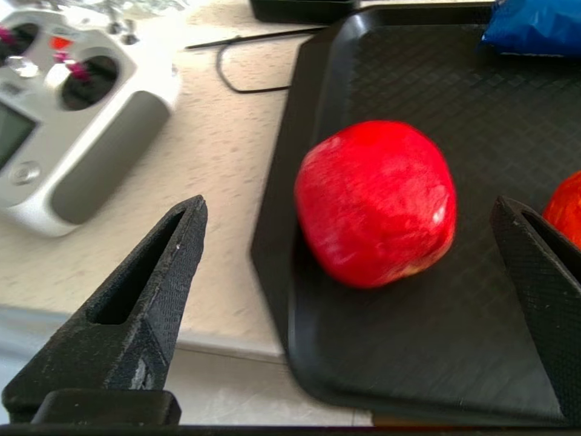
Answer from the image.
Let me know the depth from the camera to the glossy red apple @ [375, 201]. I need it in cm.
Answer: 17.7cm
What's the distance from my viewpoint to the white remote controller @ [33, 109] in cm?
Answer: 29.3cm
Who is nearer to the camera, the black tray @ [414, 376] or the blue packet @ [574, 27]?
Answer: the black tray
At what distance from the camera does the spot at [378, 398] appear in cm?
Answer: 20.2cm
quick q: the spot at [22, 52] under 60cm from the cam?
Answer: yes
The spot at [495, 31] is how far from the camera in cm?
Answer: 26.9cm
